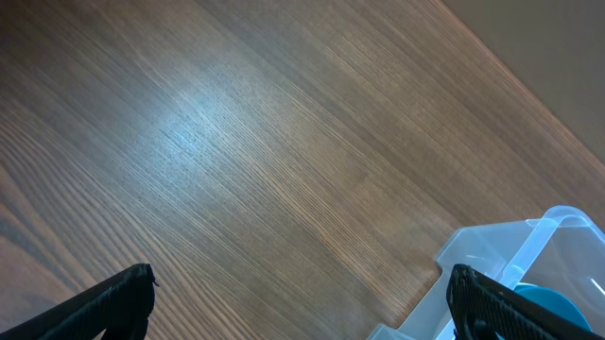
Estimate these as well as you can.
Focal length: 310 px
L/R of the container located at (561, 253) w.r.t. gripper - right
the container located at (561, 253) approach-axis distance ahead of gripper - 17.2 cm
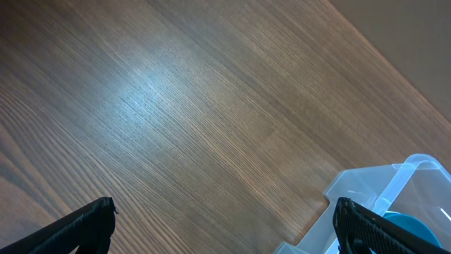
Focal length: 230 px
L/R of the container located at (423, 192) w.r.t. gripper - right
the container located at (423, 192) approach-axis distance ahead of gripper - 16.8 cm
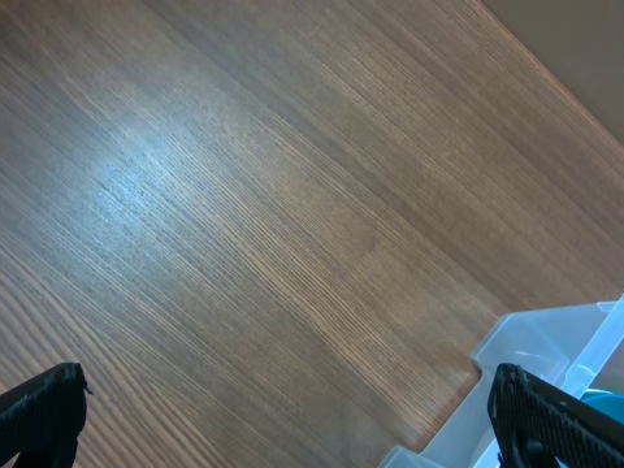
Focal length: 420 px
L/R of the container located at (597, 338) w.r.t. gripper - right
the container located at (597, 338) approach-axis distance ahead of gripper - 13.5 cm
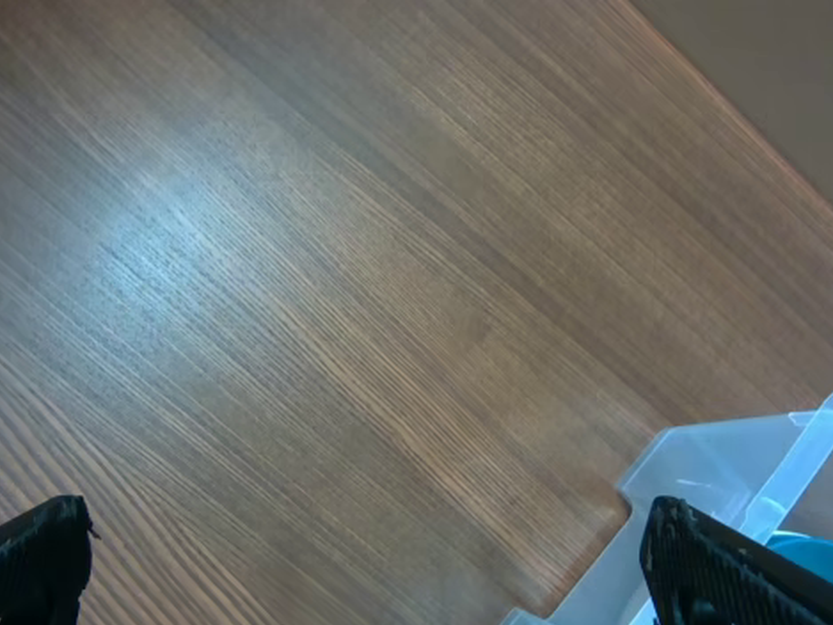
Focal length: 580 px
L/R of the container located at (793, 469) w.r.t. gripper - right
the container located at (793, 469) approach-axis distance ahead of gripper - 13.2 cm
